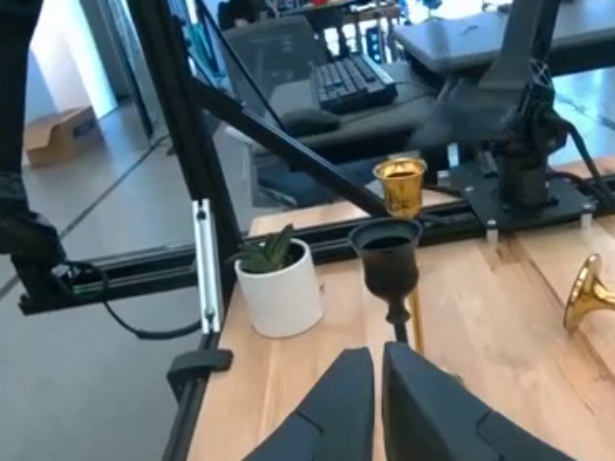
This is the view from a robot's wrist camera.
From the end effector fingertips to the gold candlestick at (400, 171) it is 24 centimetres.
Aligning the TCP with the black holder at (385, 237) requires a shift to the right.
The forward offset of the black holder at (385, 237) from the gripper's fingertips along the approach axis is 13 centimetres.
